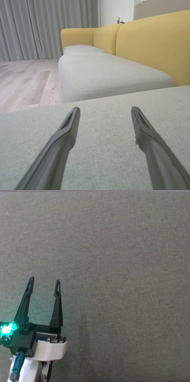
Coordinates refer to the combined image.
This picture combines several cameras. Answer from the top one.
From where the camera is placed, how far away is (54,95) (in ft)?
4.248

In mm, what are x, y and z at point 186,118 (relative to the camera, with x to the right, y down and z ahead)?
(180, 46, 235)

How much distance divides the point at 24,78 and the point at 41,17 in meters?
1.953

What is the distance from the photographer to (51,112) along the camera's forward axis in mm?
299

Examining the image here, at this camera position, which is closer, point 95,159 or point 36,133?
point 95,159

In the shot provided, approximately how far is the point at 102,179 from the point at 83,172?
0.026m

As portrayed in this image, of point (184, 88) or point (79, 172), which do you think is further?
point (184, 88)

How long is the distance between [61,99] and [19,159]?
105.8 cm

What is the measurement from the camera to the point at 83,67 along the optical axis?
29.72 inches

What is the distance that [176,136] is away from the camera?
0.635 feet

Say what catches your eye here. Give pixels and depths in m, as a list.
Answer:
- wooden floor (2, 84): 1.676 m
- seat cushion (99, 147): 0.186 m
- yellow backrest (181, 42): 0.646 m

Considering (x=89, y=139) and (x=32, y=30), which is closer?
(x=89, y=139)

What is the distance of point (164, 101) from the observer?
0.311 metres

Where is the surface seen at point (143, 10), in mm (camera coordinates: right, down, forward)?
(548, -968, 1440)

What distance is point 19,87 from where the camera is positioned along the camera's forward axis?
1.564m

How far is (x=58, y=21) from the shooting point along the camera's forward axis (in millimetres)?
3143

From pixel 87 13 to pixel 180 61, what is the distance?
3.180 meters

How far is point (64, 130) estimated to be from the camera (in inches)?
2.94
